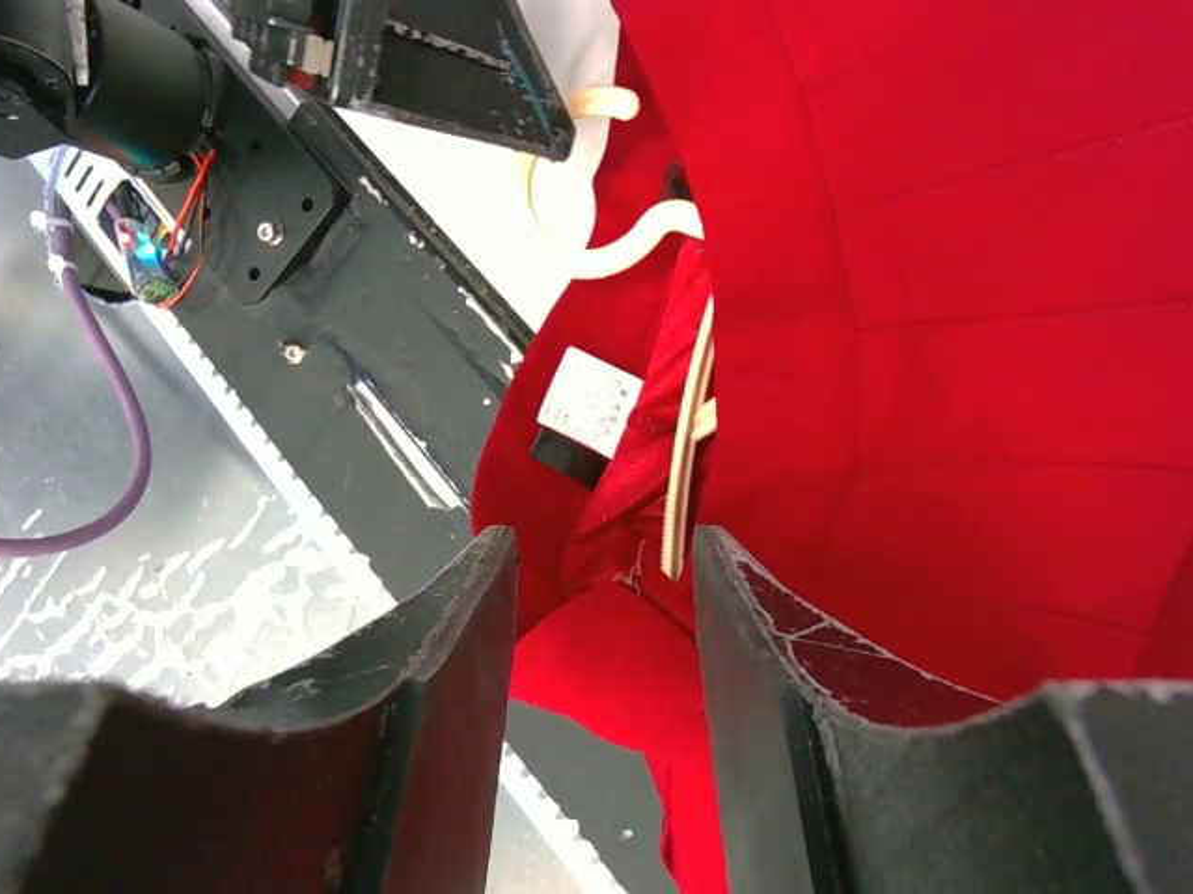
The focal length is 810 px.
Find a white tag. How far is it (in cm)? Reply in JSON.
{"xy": [589, 399], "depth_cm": 28.6}
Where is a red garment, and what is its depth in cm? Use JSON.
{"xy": [1052, 200], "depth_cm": 22.5}
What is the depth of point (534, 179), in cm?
31.8
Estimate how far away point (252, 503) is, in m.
0.368
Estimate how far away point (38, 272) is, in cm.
41.1
